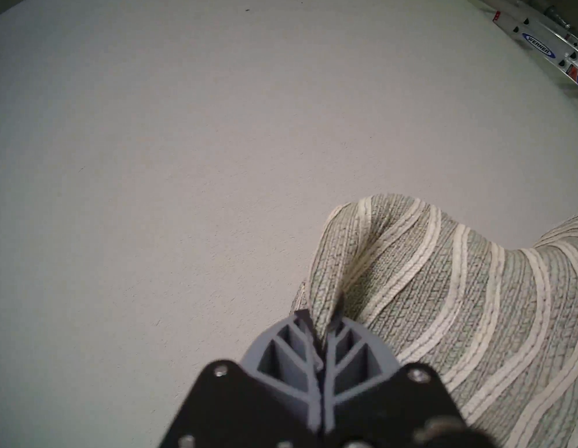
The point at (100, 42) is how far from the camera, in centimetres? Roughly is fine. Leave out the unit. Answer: 78
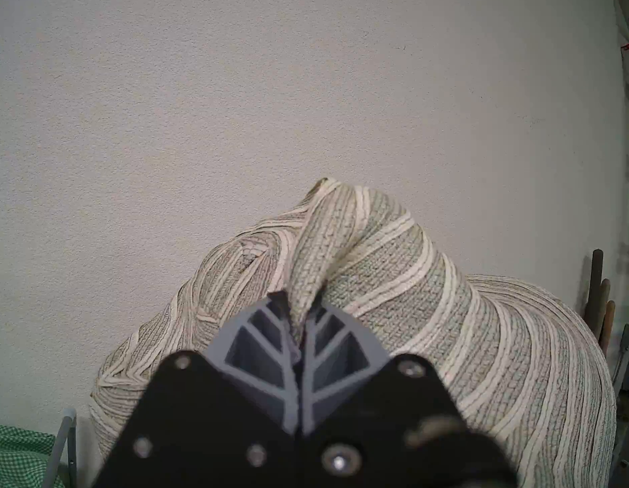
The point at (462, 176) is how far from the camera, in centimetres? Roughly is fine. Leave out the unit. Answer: 71
